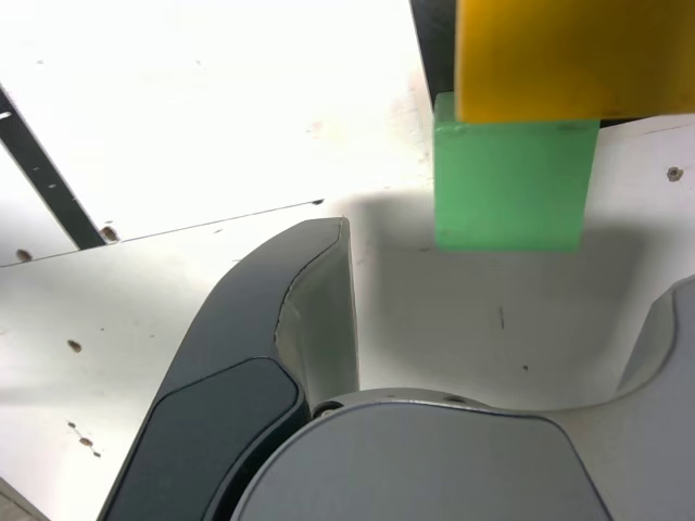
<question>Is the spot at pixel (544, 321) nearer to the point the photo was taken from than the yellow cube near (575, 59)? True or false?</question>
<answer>False.</answer>
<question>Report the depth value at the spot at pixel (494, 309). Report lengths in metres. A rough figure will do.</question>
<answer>0.19 m.</answer>
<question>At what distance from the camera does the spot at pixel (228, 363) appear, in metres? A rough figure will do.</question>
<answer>0.07 m.</answer>
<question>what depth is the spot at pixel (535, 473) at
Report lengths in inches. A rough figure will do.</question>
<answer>2 in.</answer>
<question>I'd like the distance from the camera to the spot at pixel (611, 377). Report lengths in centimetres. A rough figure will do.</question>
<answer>19 cm.</answer>
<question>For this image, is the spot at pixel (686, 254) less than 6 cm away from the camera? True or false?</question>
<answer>False.</answer>
